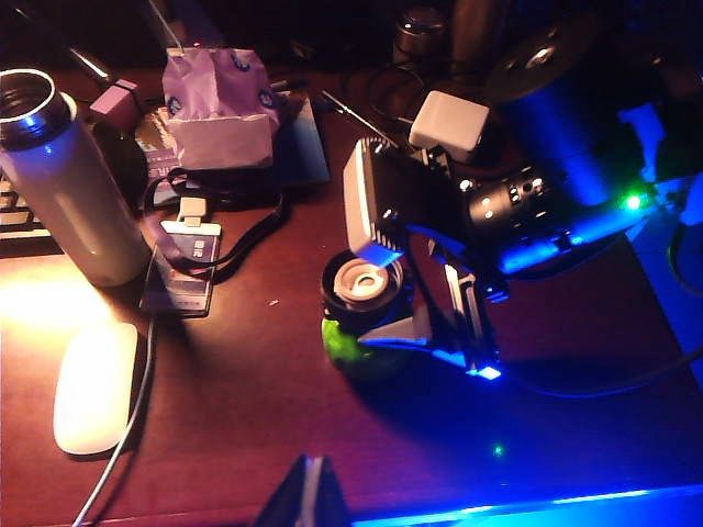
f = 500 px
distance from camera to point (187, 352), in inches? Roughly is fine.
18 in.
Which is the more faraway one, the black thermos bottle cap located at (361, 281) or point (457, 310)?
The black thermos bottle cap located at (361, 281).
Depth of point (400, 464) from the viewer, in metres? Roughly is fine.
0.40 m.
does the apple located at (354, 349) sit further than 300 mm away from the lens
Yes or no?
Yes.
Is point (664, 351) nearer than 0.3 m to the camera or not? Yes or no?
No.
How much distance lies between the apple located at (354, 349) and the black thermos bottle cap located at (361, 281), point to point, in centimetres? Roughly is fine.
6 cm.
